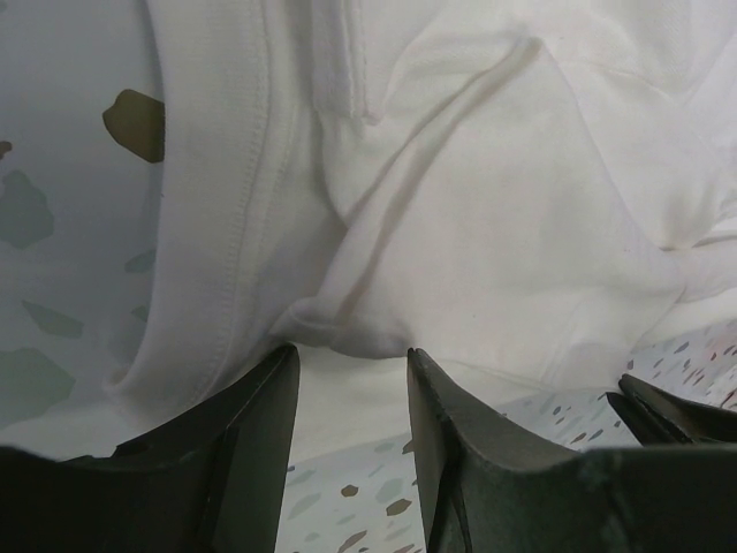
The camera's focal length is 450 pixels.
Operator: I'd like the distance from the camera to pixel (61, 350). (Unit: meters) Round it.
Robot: Close to 0.11 m.
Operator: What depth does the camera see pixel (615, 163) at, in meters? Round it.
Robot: That's 0.18 m.
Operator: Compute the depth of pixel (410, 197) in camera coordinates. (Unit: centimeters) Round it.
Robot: Approximately 13 cm.
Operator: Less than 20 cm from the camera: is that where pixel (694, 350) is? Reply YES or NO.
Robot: NO
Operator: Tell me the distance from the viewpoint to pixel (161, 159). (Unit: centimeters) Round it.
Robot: Roughly 10 cm from the viewpoint.
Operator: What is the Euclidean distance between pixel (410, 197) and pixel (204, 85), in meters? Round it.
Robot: Roughly 0.06 m.
